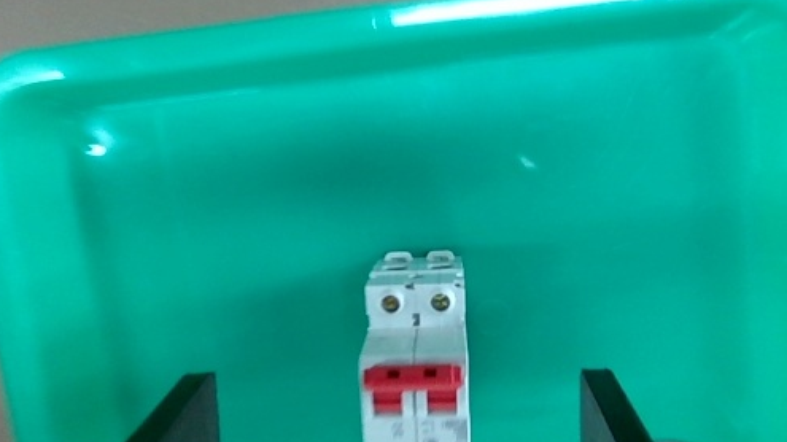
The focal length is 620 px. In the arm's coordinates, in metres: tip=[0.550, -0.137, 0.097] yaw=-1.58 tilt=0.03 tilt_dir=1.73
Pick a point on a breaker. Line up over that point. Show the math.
Breaker: pixel (412, 366)
Spot straight below the gripper: (411, 306)
Error right in the picture ≈ 0.001 m
Error up in the picture ≈ -0.012 m
Picture right, in the arm's axes = (cos(yaw), sin(yaw)) = (cos(-1.58), sin(-1.58)) = (-0.009, -1.000)
Picture up, in the arm's axes = (-sin(yaw), cos(yaw)) = (1.000, -0.009)
Move = error right * picture right + error up * picture up = 0.001 * (-0.009, -1.000) + (-0.012) * (1.000, -0.009) = (-0.012, -0.001) m
Target = tip + move = (0.550, -0.137) + (-0.012, -0.001) = (0.538, -0.138) m
Distance to move = sqrt((-0.012)^2 + (-0.001)^2) = 0.012 m
Lined up already (within 0.02 m)? 0.012 < 0.02, so yes
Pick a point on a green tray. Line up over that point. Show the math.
Green tray: pixel (624, 143)
Spot straight below the gripper: (411, 306)
Error right in the picture ≈ 0.086 m
Error up in the picture ≈ 0.053 m
Picture right, in the arm's axes = (cos(yaw), sin(yaw)) = (cos(-1.58), sin(-1.58)) = (-0.009, -1.000)
Picture up, in the arm's axes = (-sin(yaw), cos(yaw)) = (1.000, -0.009)
Move = error right * picture right + error up * picture up = 0.086 * (-0.009, -1.000) + 0.053 * (1.000, -0.009) = (0.052, -0.086) m
Target = tip + move = (0.550, -0.137) + (0.052, -0.086) = (0.602, -0.223) m
Distance to move = sqrt(0.052^2 + (-0.086)^2) = 0.100 m
Lined up already (within 0.02 m)? 0.100 >= 0.02, so no
